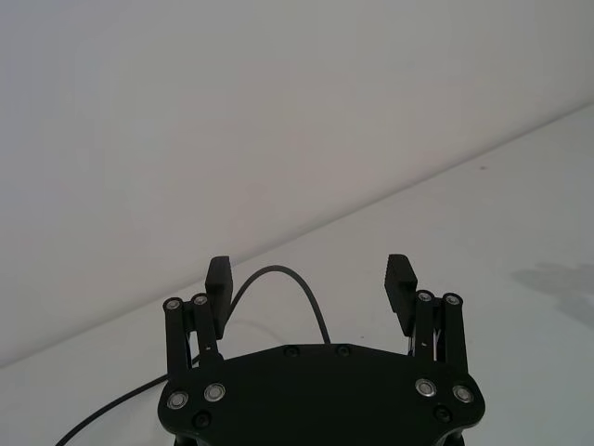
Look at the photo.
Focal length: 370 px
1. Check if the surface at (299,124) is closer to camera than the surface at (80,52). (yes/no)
No.
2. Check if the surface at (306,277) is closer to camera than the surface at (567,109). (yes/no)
Yes.
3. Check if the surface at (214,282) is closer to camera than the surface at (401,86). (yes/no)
Yes.
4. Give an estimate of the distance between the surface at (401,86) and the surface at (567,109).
40.3 cm.
